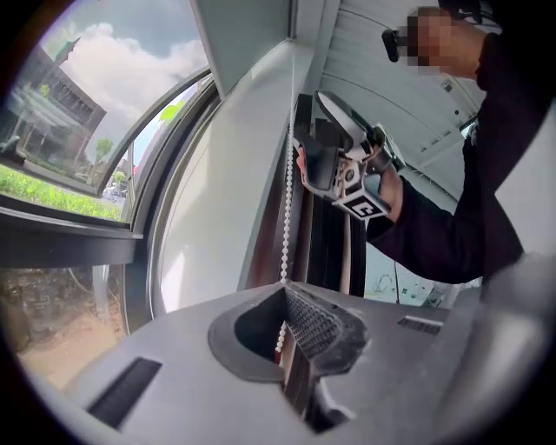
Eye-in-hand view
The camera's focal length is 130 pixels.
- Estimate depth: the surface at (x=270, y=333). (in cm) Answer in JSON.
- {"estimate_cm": 8.0}
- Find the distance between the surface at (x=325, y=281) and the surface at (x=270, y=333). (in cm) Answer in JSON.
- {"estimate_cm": 39.3}
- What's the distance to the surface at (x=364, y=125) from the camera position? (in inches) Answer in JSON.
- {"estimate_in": 5.4}
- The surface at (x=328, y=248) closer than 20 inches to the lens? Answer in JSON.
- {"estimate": true}
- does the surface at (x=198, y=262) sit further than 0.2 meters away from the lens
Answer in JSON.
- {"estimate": true}
